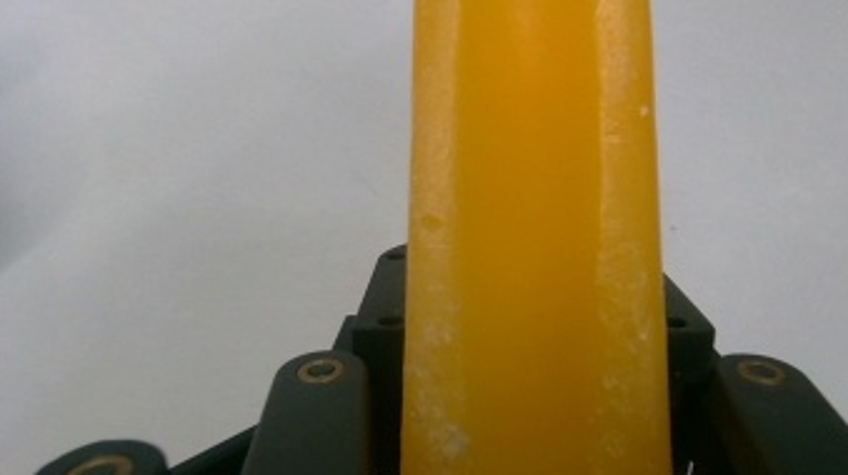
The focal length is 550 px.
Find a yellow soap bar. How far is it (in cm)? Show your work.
Position in the image: (536, 431)
Edge pixels: (408, 300), (661, 300)
Apparent size = 661 - 408 = 253 px
True size ≈ 3.4 cm
Distance = focal length · true size / apparent size = 550 · 3.4 / 253 = 7.4 cm
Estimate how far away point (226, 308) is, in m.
0.169
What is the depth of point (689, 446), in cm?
8.3
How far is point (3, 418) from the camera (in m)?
0.155
